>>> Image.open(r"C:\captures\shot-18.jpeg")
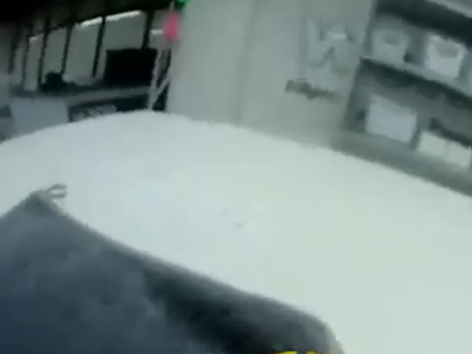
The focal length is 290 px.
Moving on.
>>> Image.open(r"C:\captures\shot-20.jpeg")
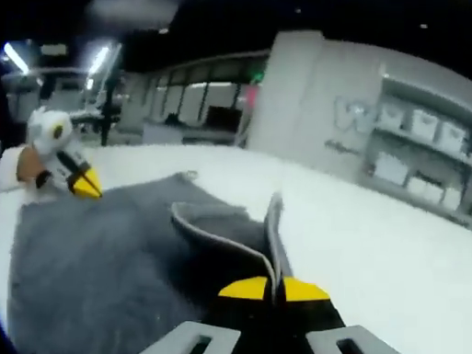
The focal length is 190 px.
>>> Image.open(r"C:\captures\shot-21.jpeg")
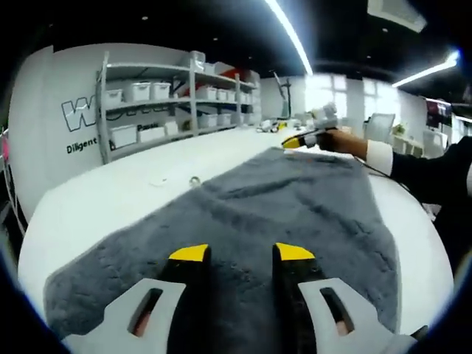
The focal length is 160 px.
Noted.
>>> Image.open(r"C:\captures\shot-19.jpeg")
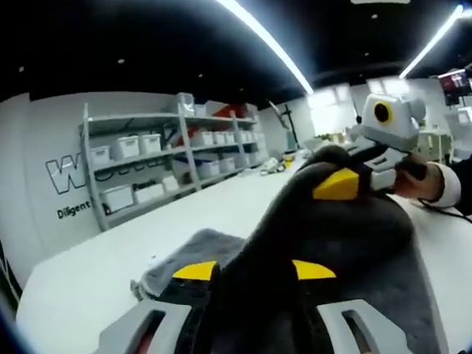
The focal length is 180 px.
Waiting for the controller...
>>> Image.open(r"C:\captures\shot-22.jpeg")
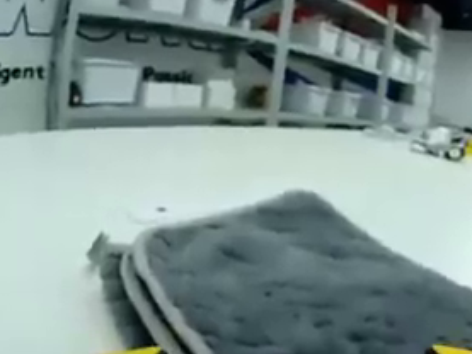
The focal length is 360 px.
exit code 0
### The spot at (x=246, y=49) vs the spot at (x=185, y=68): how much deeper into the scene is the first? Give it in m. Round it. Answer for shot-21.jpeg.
1.1m

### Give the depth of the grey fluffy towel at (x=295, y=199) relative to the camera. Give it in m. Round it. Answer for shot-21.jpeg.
0.2m

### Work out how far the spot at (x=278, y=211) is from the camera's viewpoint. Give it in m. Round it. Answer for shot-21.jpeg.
0.2m

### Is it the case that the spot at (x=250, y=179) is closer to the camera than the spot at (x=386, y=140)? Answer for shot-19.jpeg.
No

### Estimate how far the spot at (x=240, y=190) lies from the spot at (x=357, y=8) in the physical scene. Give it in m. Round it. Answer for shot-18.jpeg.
2.4m

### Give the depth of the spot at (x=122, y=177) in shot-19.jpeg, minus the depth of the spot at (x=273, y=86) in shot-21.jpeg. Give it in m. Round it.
-3.1m

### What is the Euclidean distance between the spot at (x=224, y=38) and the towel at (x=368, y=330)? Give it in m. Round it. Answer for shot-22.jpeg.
2.9m

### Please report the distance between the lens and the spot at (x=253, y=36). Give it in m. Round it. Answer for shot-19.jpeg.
2.3m

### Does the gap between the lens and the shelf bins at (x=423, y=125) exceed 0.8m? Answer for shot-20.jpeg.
Yes

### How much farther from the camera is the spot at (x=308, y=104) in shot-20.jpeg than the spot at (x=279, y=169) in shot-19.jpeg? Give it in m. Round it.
1.3m

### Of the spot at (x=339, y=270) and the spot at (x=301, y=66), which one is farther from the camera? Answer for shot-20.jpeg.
The spot at (x=301, y=66)

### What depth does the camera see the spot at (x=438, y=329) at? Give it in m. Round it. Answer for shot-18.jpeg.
0.2m

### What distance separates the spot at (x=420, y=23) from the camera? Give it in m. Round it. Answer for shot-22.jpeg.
4.5m

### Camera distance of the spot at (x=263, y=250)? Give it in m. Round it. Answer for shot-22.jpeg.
0.2m

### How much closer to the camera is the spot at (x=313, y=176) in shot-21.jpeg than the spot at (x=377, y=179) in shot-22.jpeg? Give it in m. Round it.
0.3m

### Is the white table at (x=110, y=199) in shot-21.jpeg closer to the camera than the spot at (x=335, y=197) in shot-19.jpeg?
No

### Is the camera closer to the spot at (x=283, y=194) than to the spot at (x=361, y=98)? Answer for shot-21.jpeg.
Yes

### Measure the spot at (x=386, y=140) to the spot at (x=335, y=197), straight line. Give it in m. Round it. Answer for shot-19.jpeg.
0.1m

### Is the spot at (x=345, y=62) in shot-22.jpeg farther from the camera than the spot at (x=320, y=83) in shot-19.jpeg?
No

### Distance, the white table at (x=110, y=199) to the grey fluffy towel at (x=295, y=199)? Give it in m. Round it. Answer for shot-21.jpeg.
0.4m

